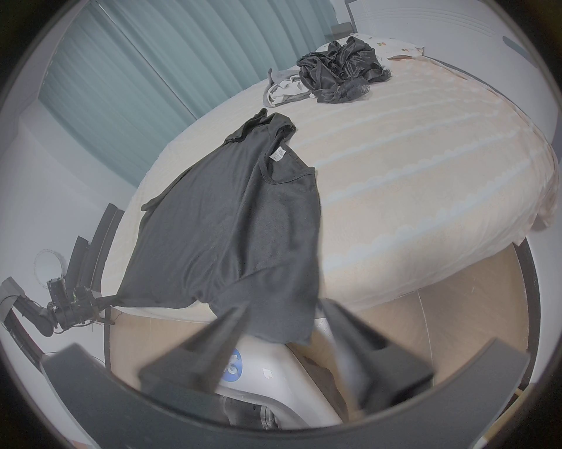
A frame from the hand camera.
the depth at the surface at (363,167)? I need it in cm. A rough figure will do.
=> 19
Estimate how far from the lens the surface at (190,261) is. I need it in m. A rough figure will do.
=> 0.24
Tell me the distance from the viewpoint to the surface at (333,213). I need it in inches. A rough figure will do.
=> 7
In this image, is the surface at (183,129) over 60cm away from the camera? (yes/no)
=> yes
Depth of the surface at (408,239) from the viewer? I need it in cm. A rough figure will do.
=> 13
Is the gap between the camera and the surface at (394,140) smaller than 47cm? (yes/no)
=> yes
